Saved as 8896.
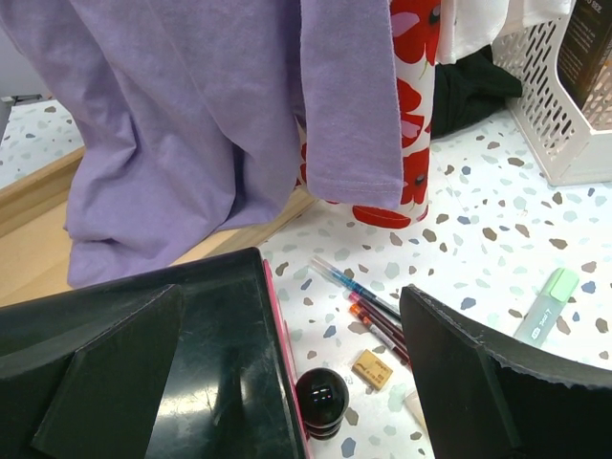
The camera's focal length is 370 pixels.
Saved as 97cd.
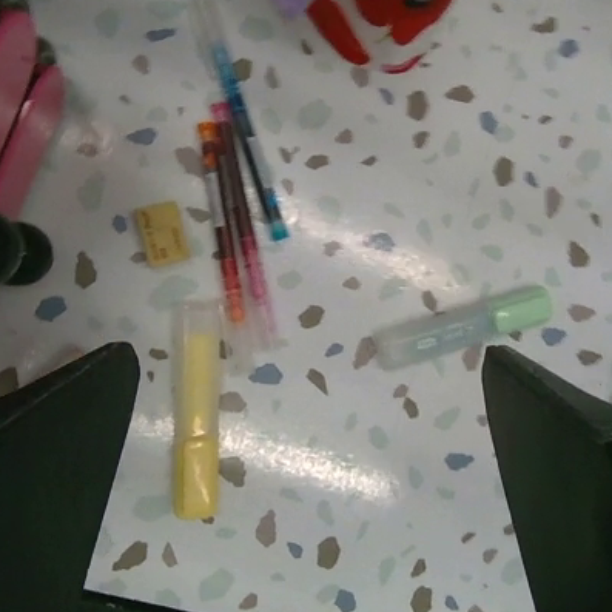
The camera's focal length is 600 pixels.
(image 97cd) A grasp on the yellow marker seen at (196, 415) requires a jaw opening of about 2.3 centimeters.
